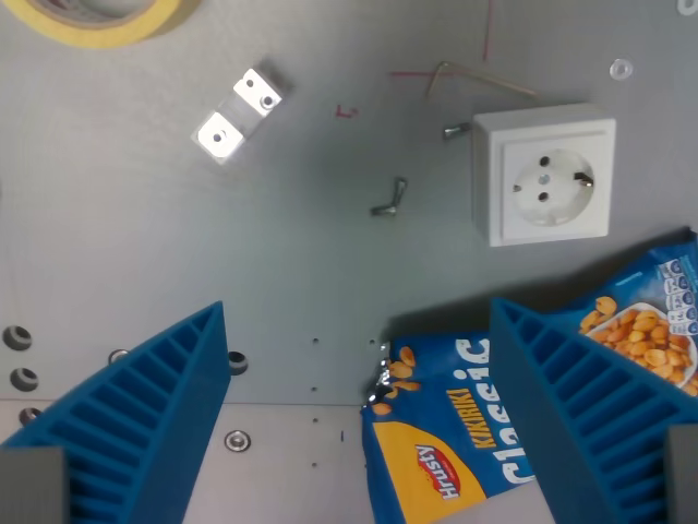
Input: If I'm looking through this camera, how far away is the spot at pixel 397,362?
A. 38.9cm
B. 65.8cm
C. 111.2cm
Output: A
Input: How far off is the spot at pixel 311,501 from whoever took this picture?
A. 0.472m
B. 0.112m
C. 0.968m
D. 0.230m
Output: A
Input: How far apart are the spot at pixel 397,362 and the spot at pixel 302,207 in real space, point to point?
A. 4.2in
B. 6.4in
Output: A
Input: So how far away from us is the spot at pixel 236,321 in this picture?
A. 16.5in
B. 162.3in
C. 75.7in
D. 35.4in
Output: A
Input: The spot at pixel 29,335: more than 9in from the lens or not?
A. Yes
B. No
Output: A
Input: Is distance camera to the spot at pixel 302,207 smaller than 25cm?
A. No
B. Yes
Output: A
